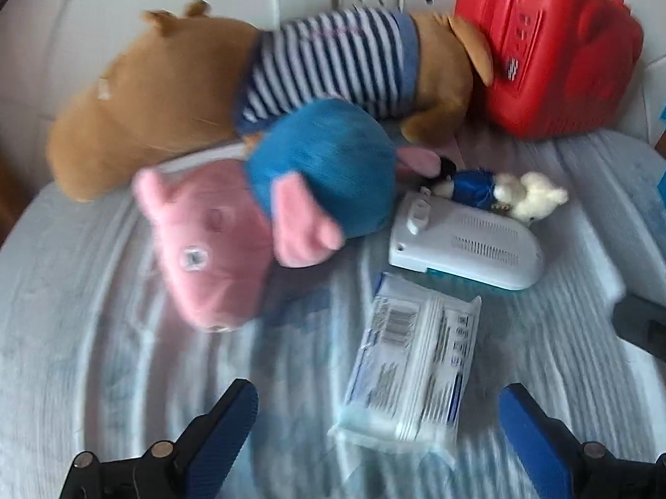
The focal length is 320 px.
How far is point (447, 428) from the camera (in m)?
0.163
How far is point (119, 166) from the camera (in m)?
0.215
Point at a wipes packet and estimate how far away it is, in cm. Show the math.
Position in the image: (411, 359)
Edge pixels: (357, 355), (467, 382)
Span in pixels = √((467 - 357)² + (382 - 355)²) = 113 px
Physical span ≈ 6.7 cm
Distance from the camera = focal length × physical span / span in pixels = 320 × 6.7 / 113 = 19.0 cm
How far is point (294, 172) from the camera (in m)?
0.170
